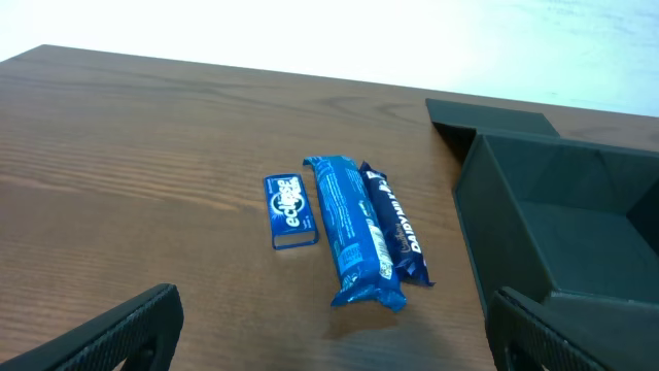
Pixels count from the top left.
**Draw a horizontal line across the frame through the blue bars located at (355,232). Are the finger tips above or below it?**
Below

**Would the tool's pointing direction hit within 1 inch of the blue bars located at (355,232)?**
No

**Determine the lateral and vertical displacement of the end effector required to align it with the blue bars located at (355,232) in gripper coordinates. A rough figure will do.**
Right 0.02 meters; down 0.08 meters

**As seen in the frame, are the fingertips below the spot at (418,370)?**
No

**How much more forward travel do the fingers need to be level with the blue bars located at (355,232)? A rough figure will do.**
Around 0.15 meters

